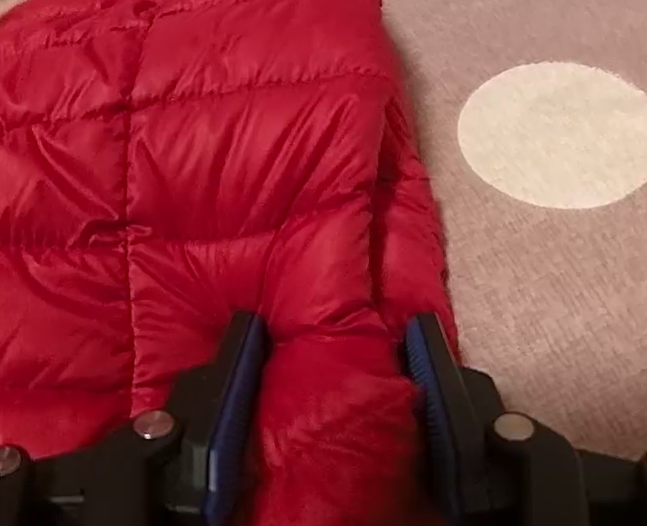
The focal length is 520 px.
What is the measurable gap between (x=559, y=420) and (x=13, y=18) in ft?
0.770

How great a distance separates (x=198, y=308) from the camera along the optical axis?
5.04 inches

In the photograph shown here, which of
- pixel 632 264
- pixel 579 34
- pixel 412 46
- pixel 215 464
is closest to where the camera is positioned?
pixel 215 464

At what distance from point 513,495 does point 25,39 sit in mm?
202

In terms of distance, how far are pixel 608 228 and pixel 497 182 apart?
37 mm

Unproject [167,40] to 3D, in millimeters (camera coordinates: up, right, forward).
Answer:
(69, -50, 147)

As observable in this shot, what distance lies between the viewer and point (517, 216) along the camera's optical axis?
13.9 cm

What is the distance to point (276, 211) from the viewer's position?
5.03 inches

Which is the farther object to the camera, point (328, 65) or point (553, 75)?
point (553, 75)

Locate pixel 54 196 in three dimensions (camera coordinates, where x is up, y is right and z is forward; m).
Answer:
(0.017, -0.074, 0.129)

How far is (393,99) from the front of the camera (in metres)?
0.146

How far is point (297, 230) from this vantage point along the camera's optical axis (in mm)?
126

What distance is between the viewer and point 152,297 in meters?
0.129

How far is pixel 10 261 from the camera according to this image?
0.128 meters

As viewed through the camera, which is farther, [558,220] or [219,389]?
[558,220]

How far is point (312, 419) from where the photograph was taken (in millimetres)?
90

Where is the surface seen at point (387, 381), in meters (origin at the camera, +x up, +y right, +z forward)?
(-0.022, 0.012, 0.096)

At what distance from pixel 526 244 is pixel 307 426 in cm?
7.9

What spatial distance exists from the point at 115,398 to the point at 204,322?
0.100 ft

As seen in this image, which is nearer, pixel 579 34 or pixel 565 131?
pixel 565 131

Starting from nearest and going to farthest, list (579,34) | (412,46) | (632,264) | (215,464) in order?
(215,464), (632,264), (579,34), (412,46)

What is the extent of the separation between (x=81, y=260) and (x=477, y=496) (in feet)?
0.366

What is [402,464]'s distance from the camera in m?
0.089
